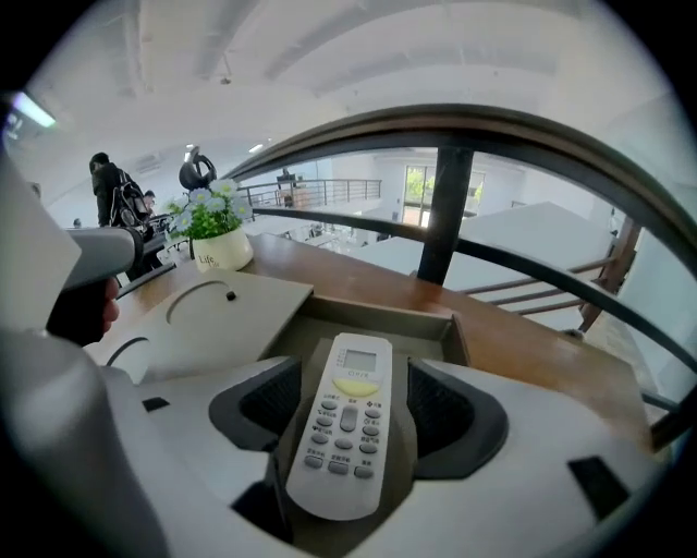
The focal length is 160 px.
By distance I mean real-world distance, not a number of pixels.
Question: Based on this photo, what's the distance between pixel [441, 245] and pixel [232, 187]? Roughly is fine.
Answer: Somewhere around 39 cm.

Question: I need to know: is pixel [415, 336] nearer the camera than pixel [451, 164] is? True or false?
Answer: true

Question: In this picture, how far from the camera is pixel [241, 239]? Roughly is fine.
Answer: 30 cm.

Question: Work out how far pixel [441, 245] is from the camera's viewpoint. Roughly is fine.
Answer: 29 cm.

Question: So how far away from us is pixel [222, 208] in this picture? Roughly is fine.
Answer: Approximately 23 cm.

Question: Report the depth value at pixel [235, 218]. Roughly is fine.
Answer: It's roughly 26 cm from the lens.

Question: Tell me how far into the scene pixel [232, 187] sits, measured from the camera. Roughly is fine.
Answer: 23 cm, roughly.

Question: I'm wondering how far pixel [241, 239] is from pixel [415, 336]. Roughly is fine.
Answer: 36 cm or so.

